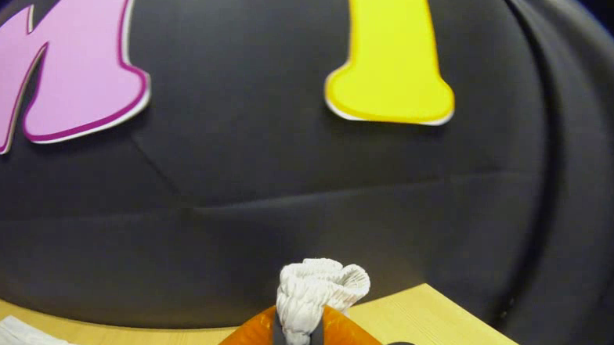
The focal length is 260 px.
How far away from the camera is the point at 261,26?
7.76 inches

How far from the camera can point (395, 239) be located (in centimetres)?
33.9

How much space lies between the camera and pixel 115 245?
226 millimetres

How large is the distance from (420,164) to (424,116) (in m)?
0.07

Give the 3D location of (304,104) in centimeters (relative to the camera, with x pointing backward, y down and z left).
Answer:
(-23.1, -7.4, 0.2)

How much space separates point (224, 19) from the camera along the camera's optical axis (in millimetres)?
184

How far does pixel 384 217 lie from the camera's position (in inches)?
12.39

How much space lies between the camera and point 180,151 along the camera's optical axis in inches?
8.43

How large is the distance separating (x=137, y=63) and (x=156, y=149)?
0.10 m

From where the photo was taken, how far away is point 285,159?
0.811 feet

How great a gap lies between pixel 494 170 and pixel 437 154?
0.17 meters

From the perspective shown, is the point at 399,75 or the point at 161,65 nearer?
the point at 161,65

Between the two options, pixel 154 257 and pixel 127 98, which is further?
pixel 154 257

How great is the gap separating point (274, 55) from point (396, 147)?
176 millimetres

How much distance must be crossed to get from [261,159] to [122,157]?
0.467ft

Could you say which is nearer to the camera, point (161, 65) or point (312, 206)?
point (161, 65)

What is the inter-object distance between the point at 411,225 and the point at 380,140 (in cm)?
16.0

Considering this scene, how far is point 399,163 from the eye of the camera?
0.945 ft

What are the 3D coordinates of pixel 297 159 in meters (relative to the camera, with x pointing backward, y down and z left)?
(-0.251, -0.014, 0.009)

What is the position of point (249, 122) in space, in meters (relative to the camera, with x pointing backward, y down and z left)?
(-0.223, -0.053, 0.052)

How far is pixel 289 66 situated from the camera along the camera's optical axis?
0.22m
